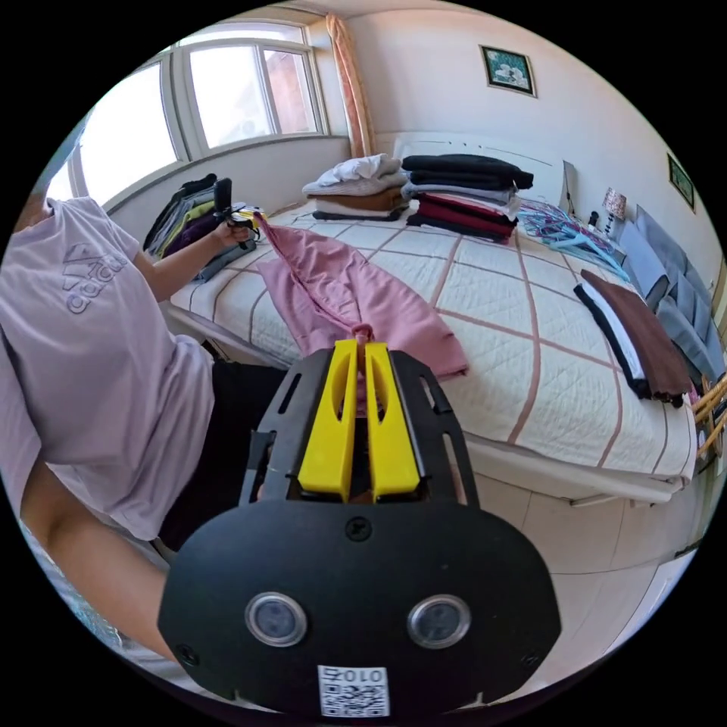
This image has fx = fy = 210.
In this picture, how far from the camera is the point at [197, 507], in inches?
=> 7.5 inches
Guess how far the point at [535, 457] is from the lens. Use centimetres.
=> 21.8 centimetres
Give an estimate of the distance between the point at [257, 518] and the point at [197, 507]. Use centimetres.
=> 27.5 centimetres
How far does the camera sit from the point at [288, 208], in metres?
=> 0.904 metres
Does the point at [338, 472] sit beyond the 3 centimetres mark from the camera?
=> Yes
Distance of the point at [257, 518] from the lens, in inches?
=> 1.8 inches
